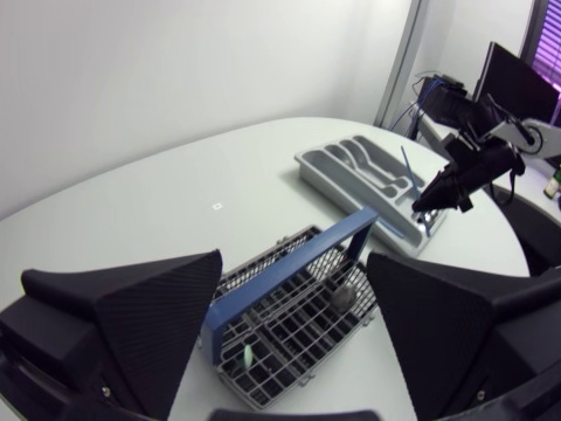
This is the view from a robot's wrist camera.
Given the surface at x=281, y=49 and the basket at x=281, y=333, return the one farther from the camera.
The surface at x=281, y=49
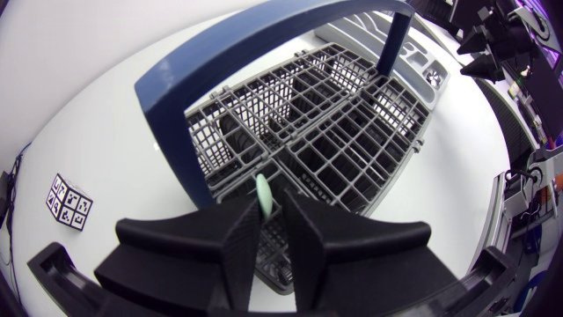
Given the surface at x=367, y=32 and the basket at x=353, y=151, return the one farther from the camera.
The surface at x=367, y=32
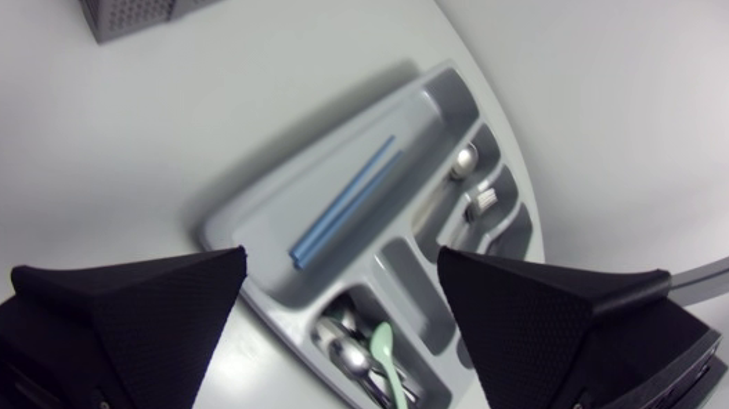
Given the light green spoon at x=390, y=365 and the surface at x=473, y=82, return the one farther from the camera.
The surface at x=473, y=82
